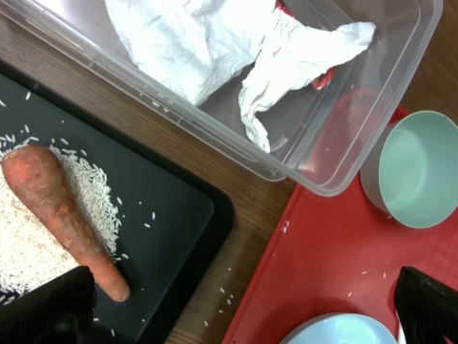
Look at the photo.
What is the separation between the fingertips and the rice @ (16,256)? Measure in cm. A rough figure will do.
Roughly 24 centimetres
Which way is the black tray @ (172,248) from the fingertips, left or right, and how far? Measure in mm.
Left 70 millimetres
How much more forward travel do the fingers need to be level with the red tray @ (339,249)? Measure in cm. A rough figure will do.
Roughly 20 centimetres
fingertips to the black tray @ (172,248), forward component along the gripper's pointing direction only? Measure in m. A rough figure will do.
Roughly 0.16 metres
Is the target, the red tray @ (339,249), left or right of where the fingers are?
Right
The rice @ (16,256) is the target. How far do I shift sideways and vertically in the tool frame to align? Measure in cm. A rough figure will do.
Left 19 centimetres, down 10 centimetres
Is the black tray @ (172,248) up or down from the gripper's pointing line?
Down
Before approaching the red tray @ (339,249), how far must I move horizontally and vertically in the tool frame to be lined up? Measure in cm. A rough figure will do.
Right 10 centimetres, down 15 centimetres
